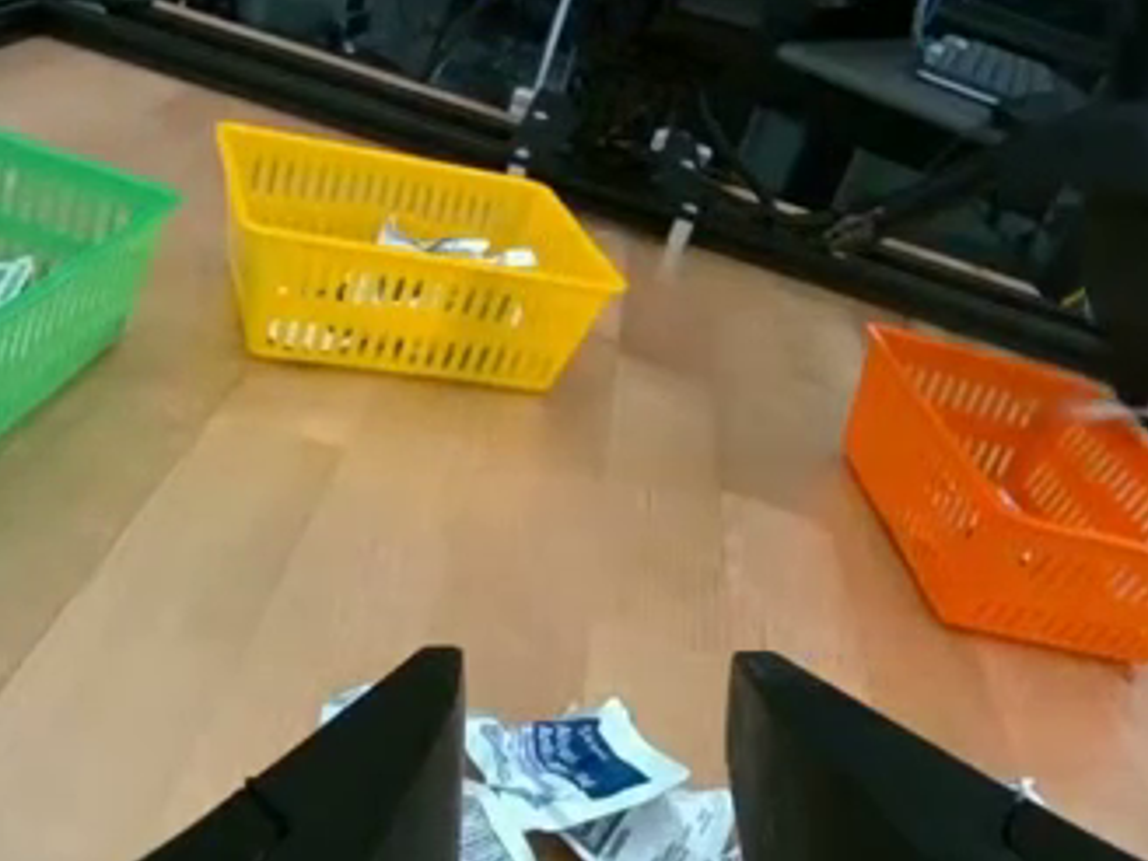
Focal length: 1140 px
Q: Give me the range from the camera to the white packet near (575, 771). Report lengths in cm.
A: Looks like 28.0 cm.
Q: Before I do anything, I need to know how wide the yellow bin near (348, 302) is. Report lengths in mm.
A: Best guess: 142 mm.
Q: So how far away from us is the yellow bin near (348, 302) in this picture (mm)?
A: Approximately 421 mm.
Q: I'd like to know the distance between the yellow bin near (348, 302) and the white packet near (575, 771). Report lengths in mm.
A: Straight line: 212 mm.
